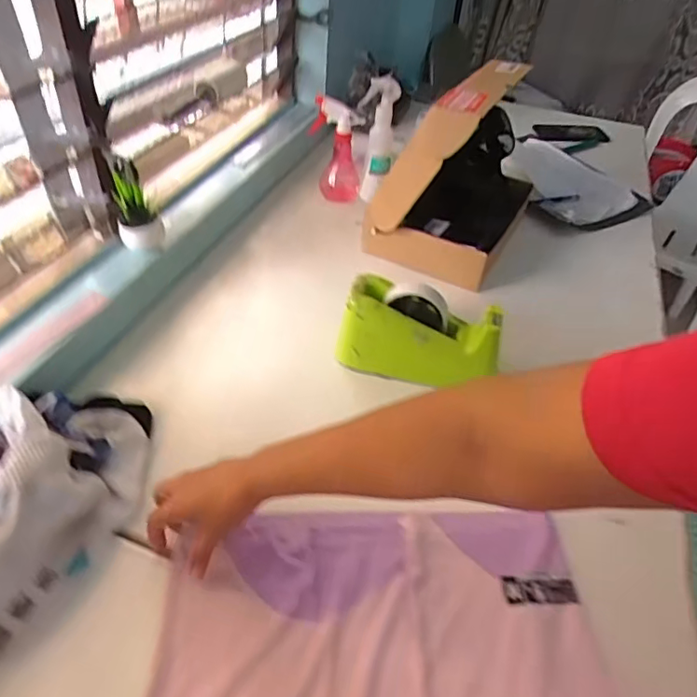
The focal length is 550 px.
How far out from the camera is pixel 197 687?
0.442 m

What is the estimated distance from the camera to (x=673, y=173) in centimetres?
191.5

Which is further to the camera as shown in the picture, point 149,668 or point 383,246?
point 383,246

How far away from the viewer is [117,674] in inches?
17.34

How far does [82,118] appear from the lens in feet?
2.137

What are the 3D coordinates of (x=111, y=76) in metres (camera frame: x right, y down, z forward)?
(-0.501, -0.576, 1.132)

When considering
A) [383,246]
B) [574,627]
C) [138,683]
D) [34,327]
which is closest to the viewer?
[138,683]

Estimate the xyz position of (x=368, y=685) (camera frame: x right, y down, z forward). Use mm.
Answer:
(15, 269, 459)

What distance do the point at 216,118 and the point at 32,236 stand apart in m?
0.566

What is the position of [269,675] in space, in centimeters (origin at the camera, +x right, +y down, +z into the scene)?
(-6.4, 26.1, 45.6)

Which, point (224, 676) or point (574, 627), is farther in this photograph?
point (574, 627)

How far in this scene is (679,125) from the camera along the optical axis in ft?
6.033

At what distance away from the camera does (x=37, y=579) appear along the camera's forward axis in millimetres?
466

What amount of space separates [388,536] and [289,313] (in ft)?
2.006

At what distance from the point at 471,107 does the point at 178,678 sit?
0.689m

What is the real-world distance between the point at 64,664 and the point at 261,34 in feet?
3.977

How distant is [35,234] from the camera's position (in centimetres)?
72.7

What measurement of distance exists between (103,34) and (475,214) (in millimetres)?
712

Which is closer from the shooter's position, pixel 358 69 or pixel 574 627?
pixel 574 627

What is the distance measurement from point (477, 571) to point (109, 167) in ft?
2.079

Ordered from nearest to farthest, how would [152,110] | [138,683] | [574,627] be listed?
[138,683]
[574,627]
[152,110]

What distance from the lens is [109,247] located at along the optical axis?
2.465 ft

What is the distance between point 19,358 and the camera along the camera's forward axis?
63.1cm
